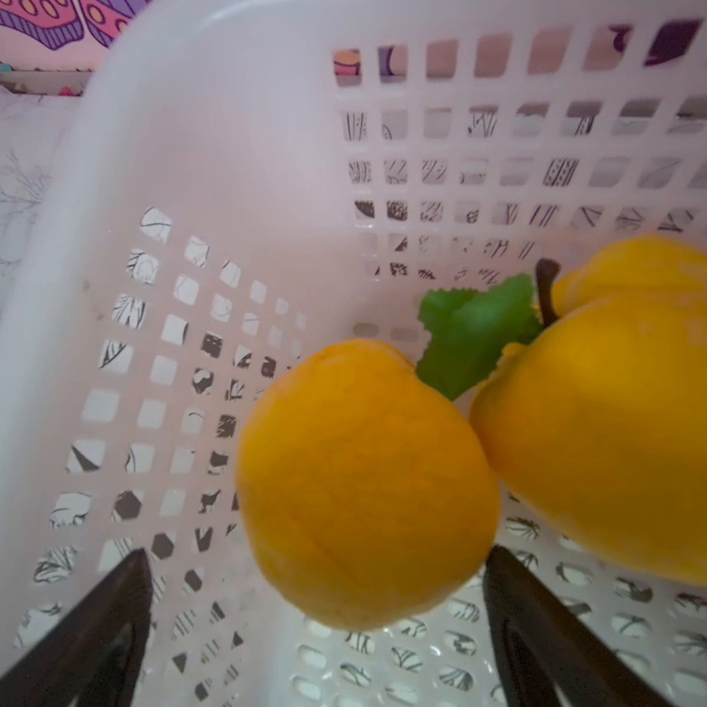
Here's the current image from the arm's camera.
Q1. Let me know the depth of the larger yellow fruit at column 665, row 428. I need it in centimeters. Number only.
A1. 7.5

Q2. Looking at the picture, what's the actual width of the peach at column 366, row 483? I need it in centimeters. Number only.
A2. 5.9

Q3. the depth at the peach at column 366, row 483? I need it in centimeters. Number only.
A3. 8.5

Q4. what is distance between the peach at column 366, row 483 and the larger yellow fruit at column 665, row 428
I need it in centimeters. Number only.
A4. 5.7

